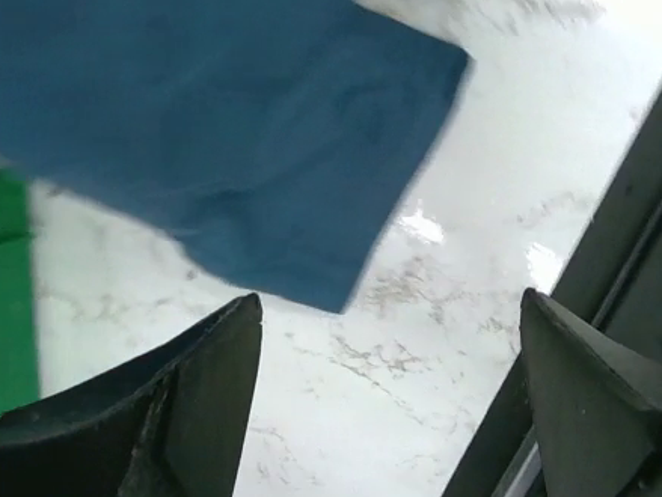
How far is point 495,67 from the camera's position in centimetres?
28.7

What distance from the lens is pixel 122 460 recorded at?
7.9 cm

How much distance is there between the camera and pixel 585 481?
0.096 m

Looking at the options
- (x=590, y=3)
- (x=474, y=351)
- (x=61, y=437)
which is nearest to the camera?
(x=61, y=437)

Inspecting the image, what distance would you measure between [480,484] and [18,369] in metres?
0.279

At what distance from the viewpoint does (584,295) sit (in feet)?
1.012

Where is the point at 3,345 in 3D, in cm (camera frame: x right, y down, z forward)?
(-18.0, 5.4, 34.8)

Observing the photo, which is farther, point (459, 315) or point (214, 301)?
point (214, 301)

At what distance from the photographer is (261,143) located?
0.277 meters

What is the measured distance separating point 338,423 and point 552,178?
0.187 metres

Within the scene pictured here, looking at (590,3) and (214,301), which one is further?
(214,301)

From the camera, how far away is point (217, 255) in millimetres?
310

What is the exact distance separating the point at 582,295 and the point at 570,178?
0.216 feet

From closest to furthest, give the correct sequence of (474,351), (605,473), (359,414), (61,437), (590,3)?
(61,437) < (605,473) < (590,3) < (474,351) < (359,414)

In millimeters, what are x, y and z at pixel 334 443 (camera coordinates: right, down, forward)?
(2, 116, 357)

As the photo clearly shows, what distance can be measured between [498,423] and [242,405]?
0.794 feet

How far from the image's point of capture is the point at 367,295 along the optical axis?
33.0cm

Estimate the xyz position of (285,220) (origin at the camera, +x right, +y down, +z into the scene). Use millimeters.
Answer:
(-23, -15, 312)

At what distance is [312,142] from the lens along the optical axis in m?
0.294

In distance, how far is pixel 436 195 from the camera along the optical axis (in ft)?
1.012

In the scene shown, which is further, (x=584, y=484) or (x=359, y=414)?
(x=359, y=414)

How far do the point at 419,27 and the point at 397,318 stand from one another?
0.509 ft

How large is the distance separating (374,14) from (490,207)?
0.373ft
